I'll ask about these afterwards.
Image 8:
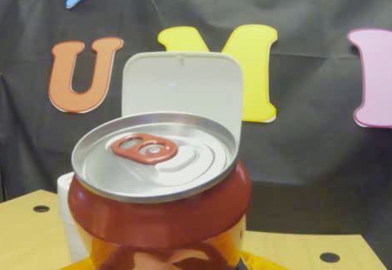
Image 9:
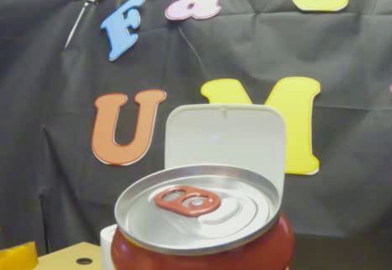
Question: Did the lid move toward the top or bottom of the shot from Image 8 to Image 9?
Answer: bottom

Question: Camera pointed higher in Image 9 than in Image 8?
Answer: yes

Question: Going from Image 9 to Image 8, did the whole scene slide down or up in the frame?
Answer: up

